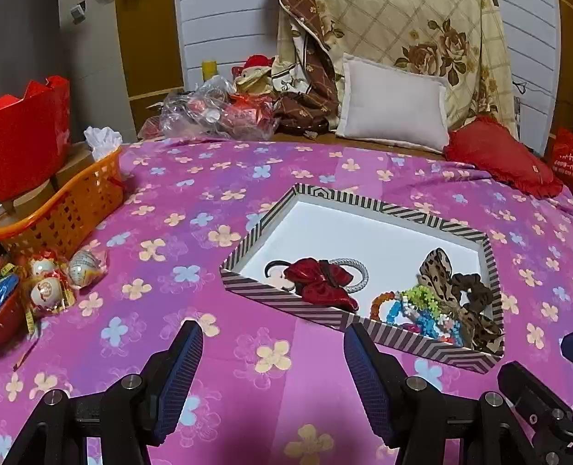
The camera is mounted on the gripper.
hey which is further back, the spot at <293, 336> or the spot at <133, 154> the spot at <133, 154>
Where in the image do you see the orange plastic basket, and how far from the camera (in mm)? <60, 215>, 351 mm
